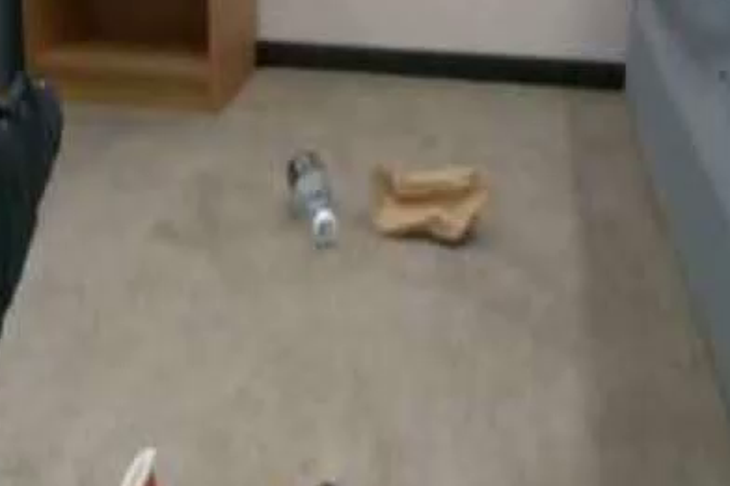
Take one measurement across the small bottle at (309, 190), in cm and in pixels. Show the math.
Physical size ≈ 13.1 cm
Edges: (303, 153), (320, 247)
Size in the image = sqrt((320 - 303)^2 + (247 - 153)^2) = 96 px
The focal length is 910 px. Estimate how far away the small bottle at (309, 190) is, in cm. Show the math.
Depth = focal length * physical size / size in the image = 910 * 13.1 / 96 = 124.2 cm
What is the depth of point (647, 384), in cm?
99.9
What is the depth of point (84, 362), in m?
1.010
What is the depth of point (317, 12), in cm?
204.5
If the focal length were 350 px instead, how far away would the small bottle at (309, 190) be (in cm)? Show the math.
Depth = focal length * physical size / size in the image = 350 * 13.1 / 96 = 47.8 cm
